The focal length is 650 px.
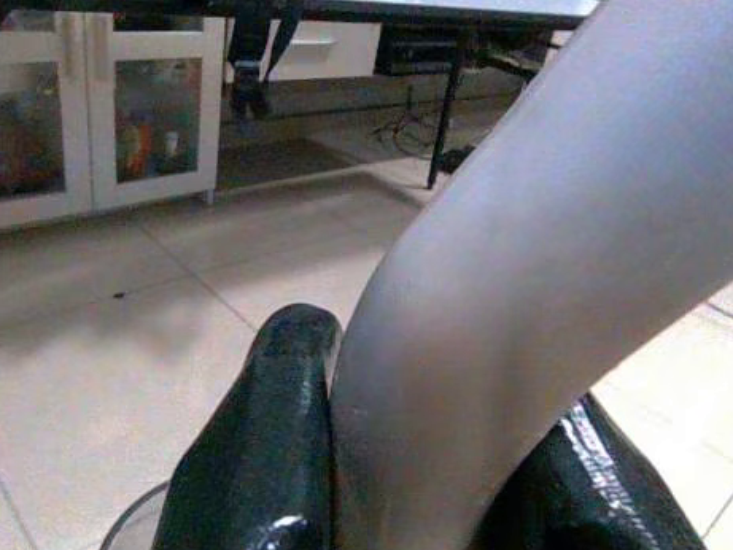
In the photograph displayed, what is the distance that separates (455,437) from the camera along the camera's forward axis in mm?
60

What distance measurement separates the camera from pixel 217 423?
0.205ft

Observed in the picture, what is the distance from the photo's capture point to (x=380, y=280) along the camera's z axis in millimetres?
63

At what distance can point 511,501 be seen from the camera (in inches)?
2.53

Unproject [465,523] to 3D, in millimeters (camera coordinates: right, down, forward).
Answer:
(10, 25, 66)

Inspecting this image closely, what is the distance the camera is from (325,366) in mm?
71

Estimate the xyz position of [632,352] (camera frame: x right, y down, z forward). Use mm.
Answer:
(24, 7, 60)

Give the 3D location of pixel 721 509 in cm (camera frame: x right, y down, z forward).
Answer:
(56.1, 37.2, 104.6)

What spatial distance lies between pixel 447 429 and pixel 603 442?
16 millimetres

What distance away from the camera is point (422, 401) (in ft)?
0.195

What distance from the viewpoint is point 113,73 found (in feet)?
4.225

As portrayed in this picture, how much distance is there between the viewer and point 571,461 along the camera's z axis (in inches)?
2.40

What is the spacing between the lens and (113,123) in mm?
1335
